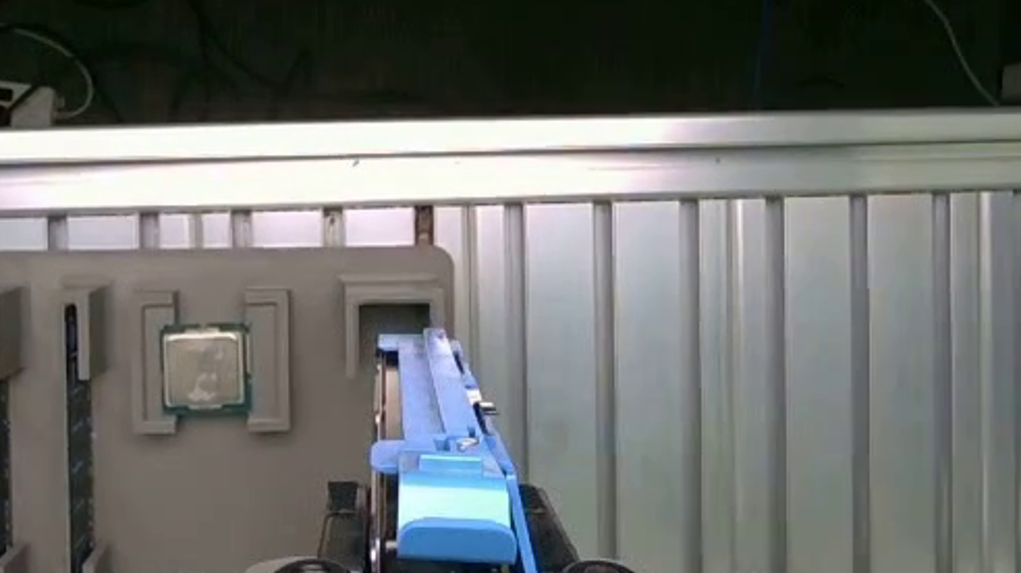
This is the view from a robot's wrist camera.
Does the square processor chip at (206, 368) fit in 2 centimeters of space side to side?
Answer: no
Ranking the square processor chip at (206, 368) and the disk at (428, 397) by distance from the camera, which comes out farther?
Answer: the square processor chip
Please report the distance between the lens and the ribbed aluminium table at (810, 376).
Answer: approximately 37.1 centimeters
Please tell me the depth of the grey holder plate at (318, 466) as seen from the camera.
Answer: approximately 35.1 centimeters
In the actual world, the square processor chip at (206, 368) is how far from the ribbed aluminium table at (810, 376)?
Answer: approximately 26.9 centimeters
